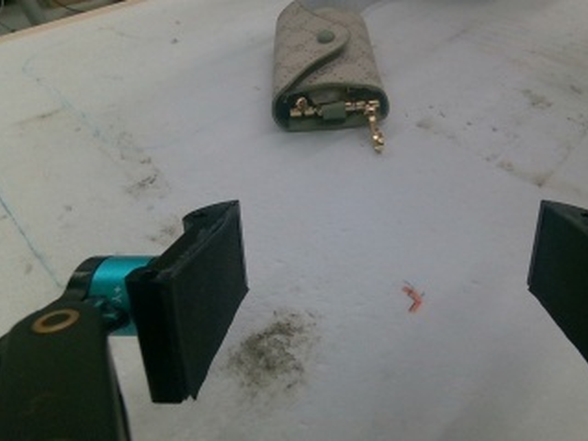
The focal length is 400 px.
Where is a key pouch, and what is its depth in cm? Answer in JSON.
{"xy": [329, 96], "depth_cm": 21.0}
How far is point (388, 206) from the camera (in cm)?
18.2
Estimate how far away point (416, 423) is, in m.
0.121
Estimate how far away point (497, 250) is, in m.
0.165
